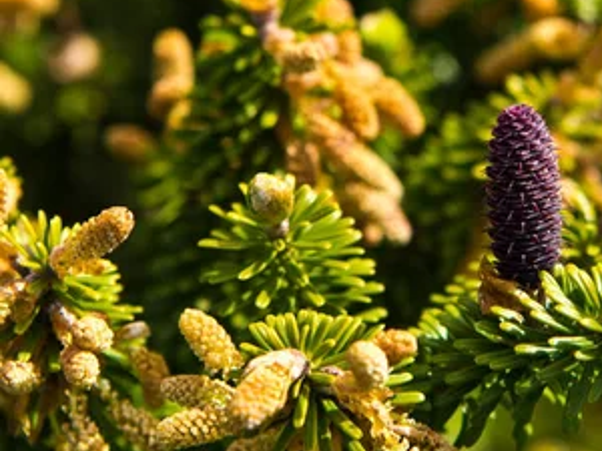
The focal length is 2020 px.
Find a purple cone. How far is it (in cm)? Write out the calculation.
Position in the image: (524, 197)
Edges: (520, 105), (528, 285)
Size in the image = sqrt((528 - 520)^2 + (285 - 105)^2) = 180 px
Physical size ≈ 3.8 cm
Distance from the camera = focal length * physical size / size in the image = 2020 * 3.8 / 180 = 42.6 cm
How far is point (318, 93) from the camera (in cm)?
47.8
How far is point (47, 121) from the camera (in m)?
0.609
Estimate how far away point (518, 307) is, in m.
0.428
